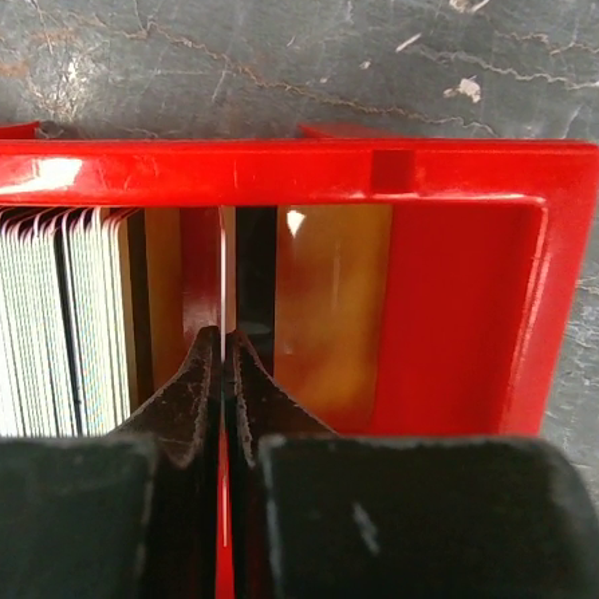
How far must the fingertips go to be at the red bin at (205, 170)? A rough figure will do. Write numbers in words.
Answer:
eight centimetres
